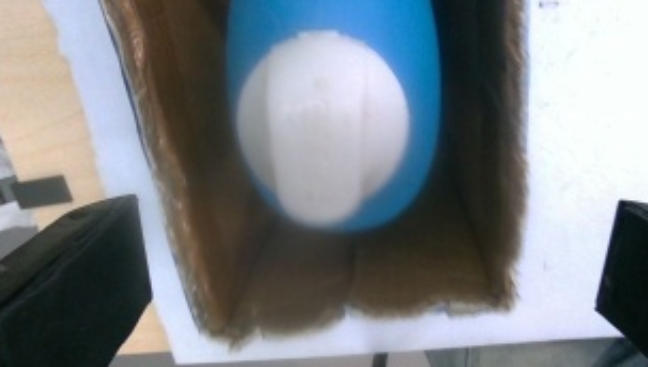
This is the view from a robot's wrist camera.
- Please tell me the depth of the spot at pixel (94, 20) as seen from the camera. (Unit: cm) No need to be exact.
- 28 cm
- In this picture, how far from the camera is the spot at pixel (491, 197) in cm? No need to be exact.
- 13 cm
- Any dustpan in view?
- nope
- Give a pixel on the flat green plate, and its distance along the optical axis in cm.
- not in this picture
- Point to a white cap, then give the depth in cm.
- (320, 129), 10 cm
- Locate a blue bottle with one point.
- (333, 80)
